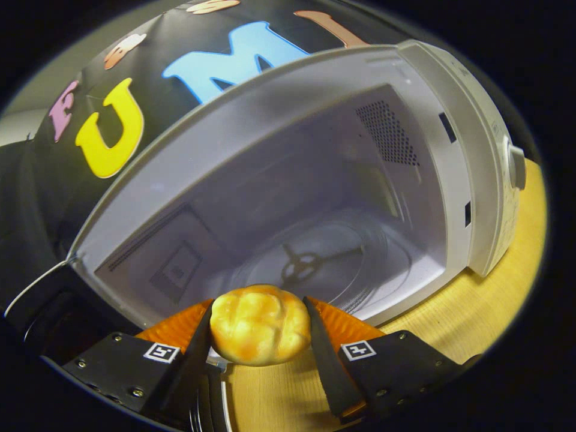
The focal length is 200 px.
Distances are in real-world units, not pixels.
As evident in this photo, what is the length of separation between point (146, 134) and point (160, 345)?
503 millimetres

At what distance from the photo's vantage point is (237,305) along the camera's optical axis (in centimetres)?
10.2

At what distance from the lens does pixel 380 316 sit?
137 millimetres

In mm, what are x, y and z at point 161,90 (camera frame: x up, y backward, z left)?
(366, -311, 292)

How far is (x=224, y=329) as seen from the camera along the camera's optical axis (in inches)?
3.47

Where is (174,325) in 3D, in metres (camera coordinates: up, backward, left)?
(-0.070, -0.079, 0.061)

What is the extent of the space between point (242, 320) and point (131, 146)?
52.1 cm

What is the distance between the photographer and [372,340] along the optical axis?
6.6 centimetres

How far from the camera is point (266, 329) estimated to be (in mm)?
88

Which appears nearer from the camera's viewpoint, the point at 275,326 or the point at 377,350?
the point at 377,350

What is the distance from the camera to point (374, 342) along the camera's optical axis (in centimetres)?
6.4

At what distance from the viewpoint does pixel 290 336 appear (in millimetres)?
89

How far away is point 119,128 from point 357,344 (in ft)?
2.079

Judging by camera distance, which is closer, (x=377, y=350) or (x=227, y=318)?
(x=377, y=350)

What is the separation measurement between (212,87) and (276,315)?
1.582 feet

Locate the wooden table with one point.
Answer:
(477,312)

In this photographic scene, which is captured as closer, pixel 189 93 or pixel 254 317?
pixel 254 317

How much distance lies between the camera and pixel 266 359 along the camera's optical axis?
7.8cm

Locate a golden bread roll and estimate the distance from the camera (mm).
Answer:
(260, 324), 89 mm
